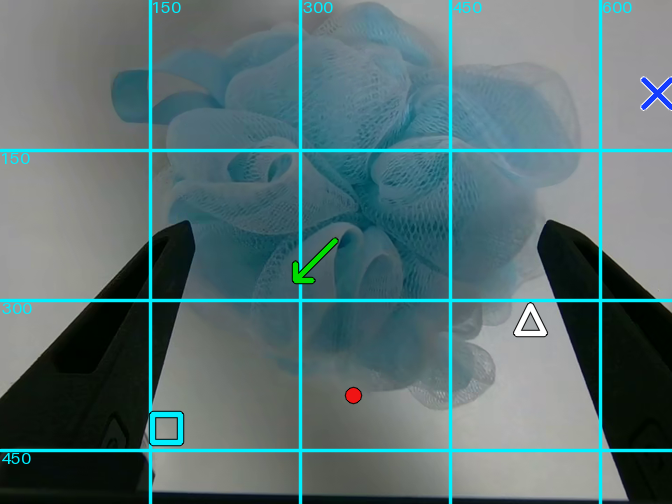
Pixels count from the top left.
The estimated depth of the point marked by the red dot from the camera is 240 mm.
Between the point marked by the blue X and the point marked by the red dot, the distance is 223 mm.
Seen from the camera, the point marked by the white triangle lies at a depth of 240 mm.
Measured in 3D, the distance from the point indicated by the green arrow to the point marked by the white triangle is 164 mm.
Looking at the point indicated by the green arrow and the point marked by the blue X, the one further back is the point marked by the blue X.
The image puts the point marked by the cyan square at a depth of 239 mm.
